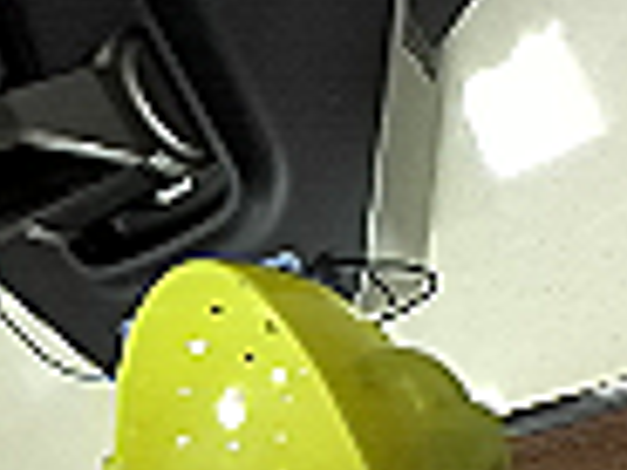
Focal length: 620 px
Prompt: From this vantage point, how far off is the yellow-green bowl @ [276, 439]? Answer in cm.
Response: 18.5 cm

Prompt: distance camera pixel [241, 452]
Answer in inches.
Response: 7.5 in

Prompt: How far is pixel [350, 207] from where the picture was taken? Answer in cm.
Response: 48.6 cm

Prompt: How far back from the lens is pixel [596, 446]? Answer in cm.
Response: 84.4 cm

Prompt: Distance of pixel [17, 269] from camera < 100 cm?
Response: Yes

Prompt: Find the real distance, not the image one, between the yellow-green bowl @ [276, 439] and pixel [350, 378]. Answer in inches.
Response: 1.8 in

